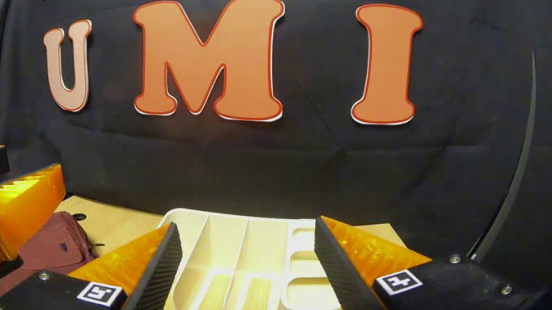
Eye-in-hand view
[request] Could you figure out which of the maroon schoolbag located at (49, 245) and the spot at (199, 162) is farther away? Tell me briefly.
[reply] The spot at (199, 162).
[request] Looking at this photo, what's the depth of the spot at (52, 138) (cm)? Tell me briefly.
[reply] The spot at (52, 138) sits about 67.3 cm away.
[request] How far away from the viewer does the spot at (213, 6) sit (cm)? Tell me briefly.
[reply] That's 45.6 cm.
[request] Guess how far the spot at (311, 59) is from the lens. I need it in cm. Tell me briefly.
[reply] Approximately 49.4 cm.
[request] Is the white bookshelf located at (241, 279) or is the spot at (251, 2) the farther one from the camera? Tell me briefly.
[reply] The white bookshelf located at (241, 279) is farther.
[request] What is the depth value of the spot at (334, 144) (cm)? Tell me briefly.
[reply] I'd estimate 59.2 cm.
[request] Looking at this photo, what's the depth of the spot at (286, 307) (cm)? Tell me briefly.
[reply] 31.8 cm.
